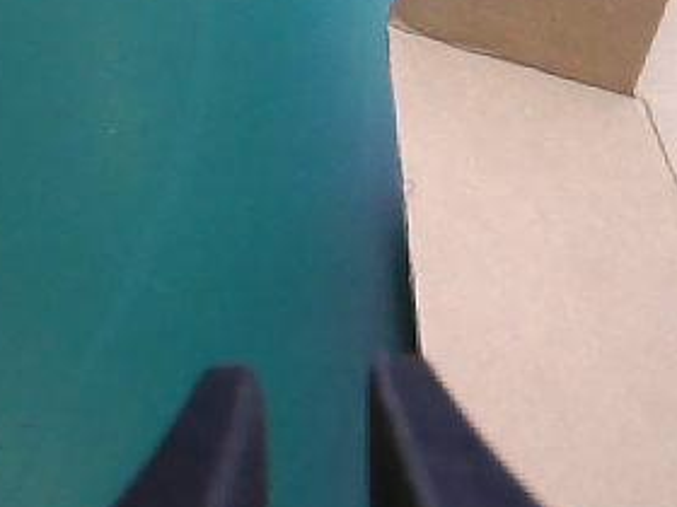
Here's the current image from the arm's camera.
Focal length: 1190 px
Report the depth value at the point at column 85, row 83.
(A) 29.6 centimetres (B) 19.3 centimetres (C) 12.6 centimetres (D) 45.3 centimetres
D
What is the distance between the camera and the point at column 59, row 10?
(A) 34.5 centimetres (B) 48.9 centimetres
B
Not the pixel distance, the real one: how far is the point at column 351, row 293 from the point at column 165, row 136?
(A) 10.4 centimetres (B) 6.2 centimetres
A
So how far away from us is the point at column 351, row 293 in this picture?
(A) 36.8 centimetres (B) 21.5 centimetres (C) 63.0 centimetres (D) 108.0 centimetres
A
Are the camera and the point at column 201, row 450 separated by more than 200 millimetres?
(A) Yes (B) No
B
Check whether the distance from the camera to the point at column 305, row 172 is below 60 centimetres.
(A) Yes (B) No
A
